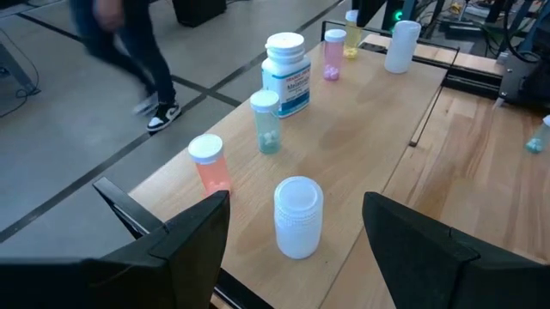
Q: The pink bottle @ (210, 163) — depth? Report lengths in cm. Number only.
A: 21.5
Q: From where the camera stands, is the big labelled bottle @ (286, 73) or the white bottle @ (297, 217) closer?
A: white bottle
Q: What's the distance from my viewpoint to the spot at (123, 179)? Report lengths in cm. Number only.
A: 158.1
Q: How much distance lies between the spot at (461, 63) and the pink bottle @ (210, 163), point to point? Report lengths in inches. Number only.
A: 28.5
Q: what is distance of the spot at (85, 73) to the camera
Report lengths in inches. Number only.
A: 96.8
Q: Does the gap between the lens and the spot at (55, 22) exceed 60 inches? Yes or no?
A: yes
